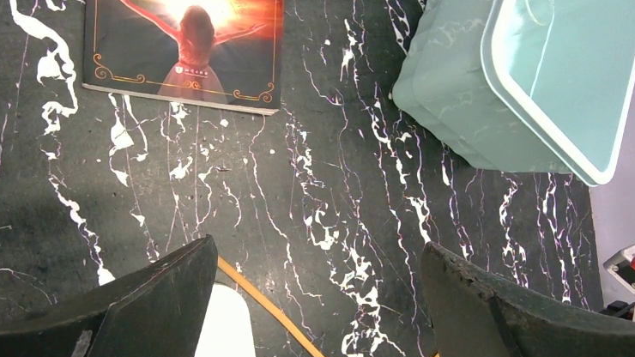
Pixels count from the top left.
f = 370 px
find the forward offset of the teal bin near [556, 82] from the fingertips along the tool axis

31.7 centimeters.

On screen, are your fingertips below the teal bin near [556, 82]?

Yes.

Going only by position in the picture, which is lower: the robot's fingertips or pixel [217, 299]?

Pixel [217, 299] is lower in the picture.

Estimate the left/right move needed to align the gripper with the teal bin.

Roughly 29.0 centimeters to the right for the teal bin.

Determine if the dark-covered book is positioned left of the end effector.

yes

